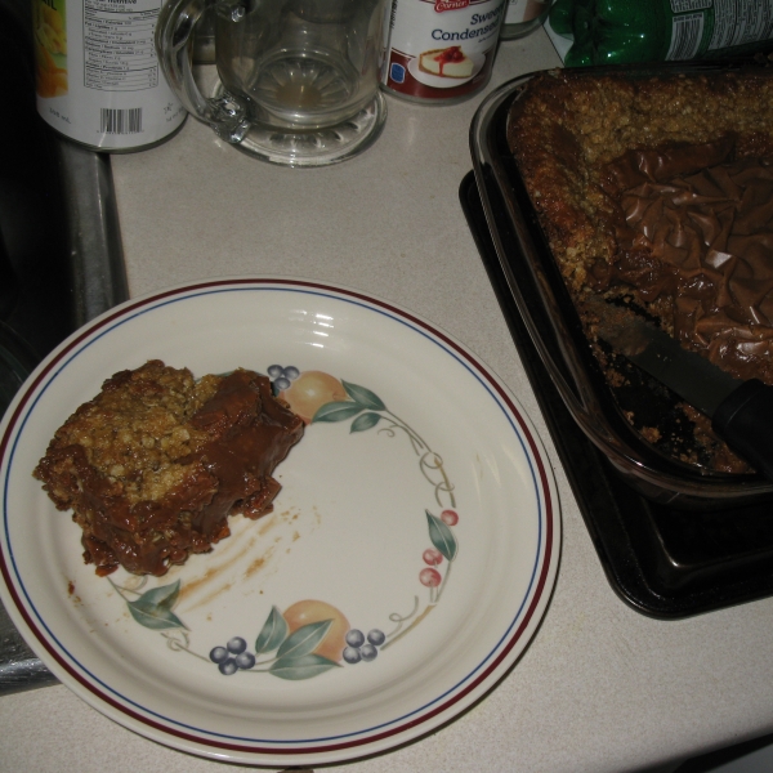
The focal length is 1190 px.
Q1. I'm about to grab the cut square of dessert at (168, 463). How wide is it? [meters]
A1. 0.083 meters

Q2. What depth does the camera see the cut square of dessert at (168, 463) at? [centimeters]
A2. 49.9 centimeters

